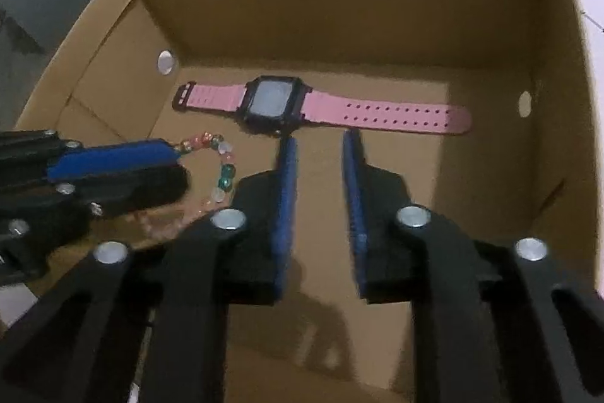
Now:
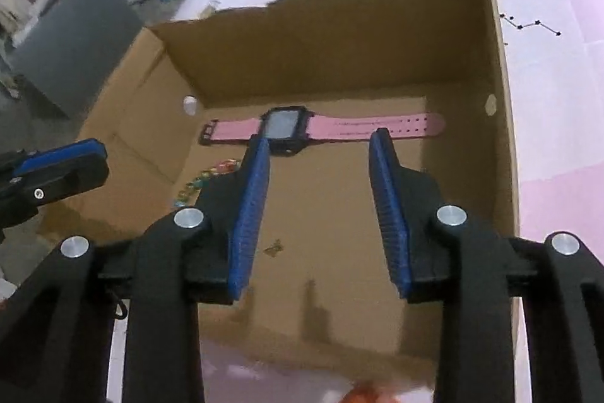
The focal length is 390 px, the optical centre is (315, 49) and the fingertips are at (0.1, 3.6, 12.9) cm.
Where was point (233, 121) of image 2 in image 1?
[213, 86]
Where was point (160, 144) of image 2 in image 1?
[127, 106]
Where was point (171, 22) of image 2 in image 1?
out of view
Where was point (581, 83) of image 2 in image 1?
out of view
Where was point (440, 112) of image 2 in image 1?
[466, 106]
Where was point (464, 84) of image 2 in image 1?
[496, 75]
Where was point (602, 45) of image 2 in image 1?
out of view
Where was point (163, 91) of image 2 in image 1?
[135, 43]
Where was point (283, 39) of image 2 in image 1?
out of view
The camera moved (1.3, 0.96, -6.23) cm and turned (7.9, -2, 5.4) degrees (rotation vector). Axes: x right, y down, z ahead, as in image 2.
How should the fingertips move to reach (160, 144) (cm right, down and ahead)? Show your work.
Same point in image 1: (127, 106)
Lens distortion: large, but it has little effect on this depth
Corrected for the turn = (127, 106) rotated by (-7.9, 2, -5.4) degrees = (146, 178)
Parallax in y = 178 − 144 = 34 px
Pixels from centre = 178 − 49 = 129 px
Depth = (focal length × move down − pixels from centre × move ahead) ÷ parallax = (390 × 0.96 − 129 × (-6.23)) ÷ 34 = (374.4 − (-803.67)) ÷ 34 = 1178.07 ÷ 34 = 34.6 cm
Right of the camera ≈ -15.0 cm
Down from the camera ≈ 9.2 cm
From the fingertips = (right, down, depth) − fingertips = (-15.0, 9.2, 34.6) − (0.1, 3.6, 12.9) = (-15.1, 5.6, 21.7) cm
Between the fingers? no
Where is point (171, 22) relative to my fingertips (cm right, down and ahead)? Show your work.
Same point in image 1: out of view, so can't triangulate
Depth by eye ≈ 33.2 cm
Right of the camera ≈ -12.9 cm
Down from the camera ≈ -2.5 cm
From the fingertips = (right, down, depth) − fingertips = (-12.9, -2.5, 33.2) − (0.1, 3.6, 12.9) = (-13.0, -6.1, 20.3) cm
Between the fingers? no
